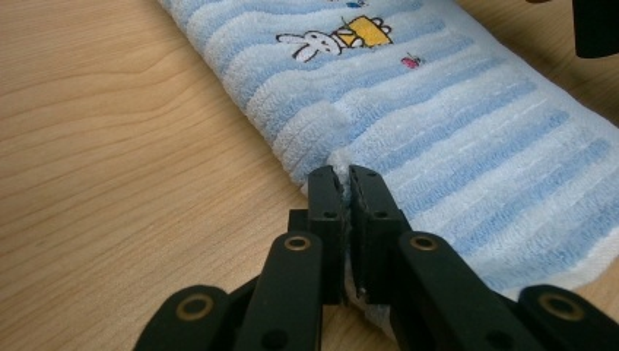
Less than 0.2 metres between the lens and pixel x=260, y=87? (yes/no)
yes
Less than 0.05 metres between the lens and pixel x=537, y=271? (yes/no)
no
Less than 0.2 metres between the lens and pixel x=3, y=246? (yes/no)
yes
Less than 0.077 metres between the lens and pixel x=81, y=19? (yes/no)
no
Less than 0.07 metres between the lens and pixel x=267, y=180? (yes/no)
no
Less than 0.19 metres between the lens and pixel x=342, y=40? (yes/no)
yes
